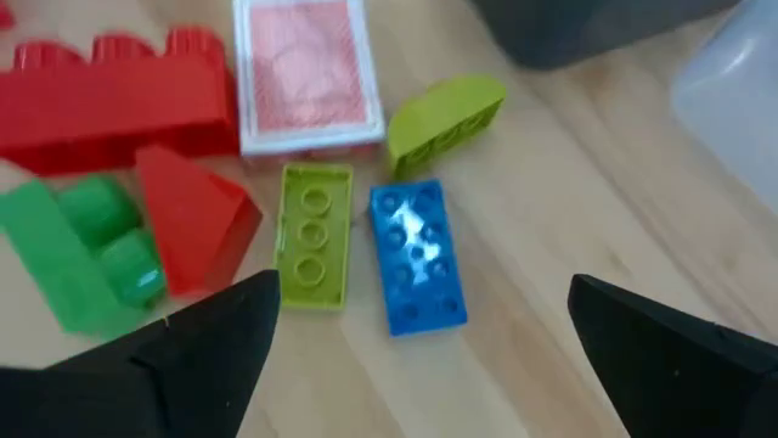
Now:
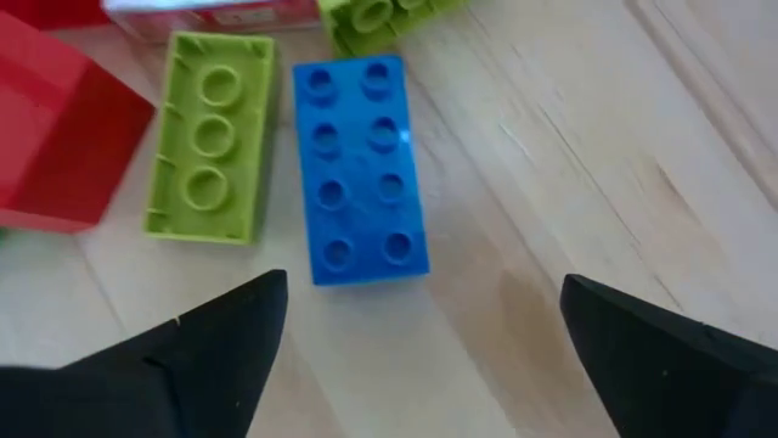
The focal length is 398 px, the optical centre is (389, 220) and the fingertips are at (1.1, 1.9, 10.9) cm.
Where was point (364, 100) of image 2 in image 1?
[419, 210]
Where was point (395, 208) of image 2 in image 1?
[444, 282]
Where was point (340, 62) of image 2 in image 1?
[403, 187]
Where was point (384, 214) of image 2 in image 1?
[438, 286]
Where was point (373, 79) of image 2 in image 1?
[424, 196]
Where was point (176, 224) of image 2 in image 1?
[291, 296]
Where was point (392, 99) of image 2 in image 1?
[436, 209]
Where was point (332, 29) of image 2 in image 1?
[395, 166]
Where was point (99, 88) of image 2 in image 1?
[246, 206]
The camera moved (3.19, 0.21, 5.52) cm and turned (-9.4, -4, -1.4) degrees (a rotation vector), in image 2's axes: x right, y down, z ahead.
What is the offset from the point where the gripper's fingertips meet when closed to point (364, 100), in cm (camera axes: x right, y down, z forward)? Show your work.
Match in image 1: (419, 210)
Lens distortion: small
Without the rotation = (419, 210) rotated by (9.4, 4, 1.4) degrees = (449, 145)
Shift in x = 449 - 364 = 85 px
Pixels from centre = 449 - 389 = 60 px
Depth = (focal length * move right - pixels from centre * move ahead) / shift = (398 * 3.19 - 60 * 5.52) / 85 = (1269.62 - 331.2) / 85 = 938.42 / 85 = 11.0 cm
Right of the camera = (x - centre x) * depth / focal length = (364 - 389) * 11.0 / 398 = -0.7 cm
Down from the camera = (y - centre y) * depth / focal length = (100 - 220) * 11.0 / 398 = -3.3 cm
From the fingertips = (right, down, depth) - fingertips = (-0.7, -3.3, 11.0) - (1.1, 1.9, 10.9) = (-1.8, -5.2, 0.1) cm
Would closing now pinch that exact spot? no
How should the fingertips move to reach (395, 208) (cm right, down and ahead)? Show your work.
Match in image 1: (444, 282)
Lens distortion: small
Without the rotation = (444, 282) rotated by (9.4, 4, 1.4) degrees = (471, 218)
Shift in x = 471 - 395 = 76 px
Pixels from centre = 471 - 389 = 82 px
Depth = (focal length * move right - pixels from centre * move ahead) / shift = (398 * 3.19 - 82 * 5.52) / 76 = (1269.62 - 452.64) / 76 = 816.98 / 76 = 10.7 cm
Right of the camera = (x - centre x) * depth / focal length = (395 - 389) * 10.7 / 398 = 0.2 cm
Down from the camera = (y - centre y) * depth / focal length = (208 - 220) * 10.7 / 398 = -0.3 cm
From the fingertips = (right, down, depth) - fingertips = (0.2, -0.3, 10.7) - (1.1, 1.9, 10.9) = (-0.9, -2.2, -0.2) cm
Would closing now pinch that exact spot? no
